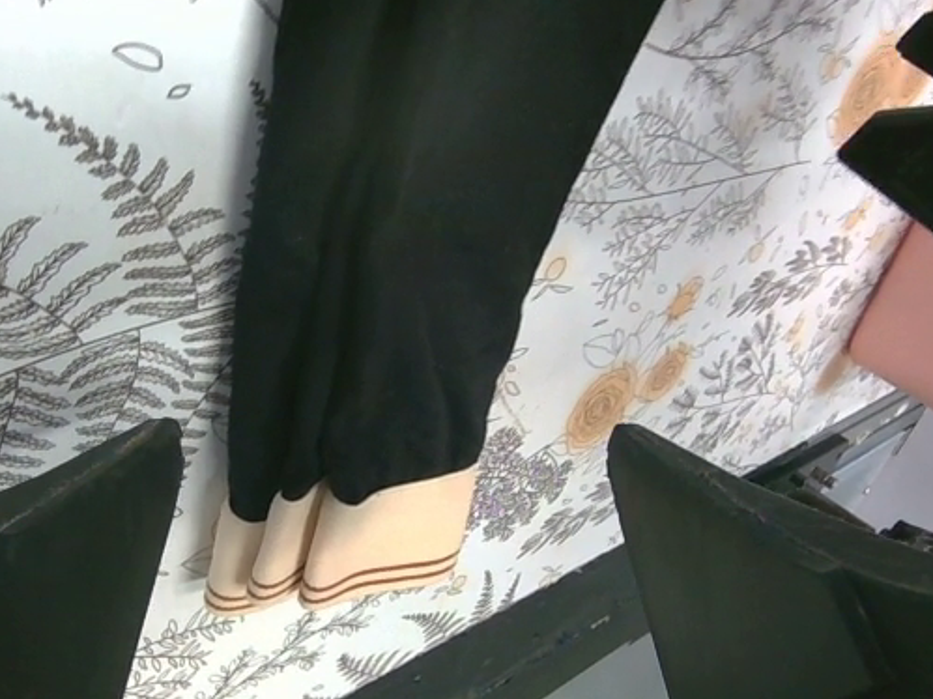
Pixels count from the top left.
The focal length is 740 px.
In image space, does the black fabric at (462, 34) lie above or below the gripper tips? above
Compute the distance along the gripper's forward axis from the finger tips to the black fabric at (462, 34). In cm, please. 4.9 centimetres
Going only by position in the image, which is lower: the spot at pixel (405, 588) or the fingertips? the spot at pixel (405, 588)
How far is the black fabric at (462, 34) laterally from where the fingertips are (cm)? 1.3 centimetres right
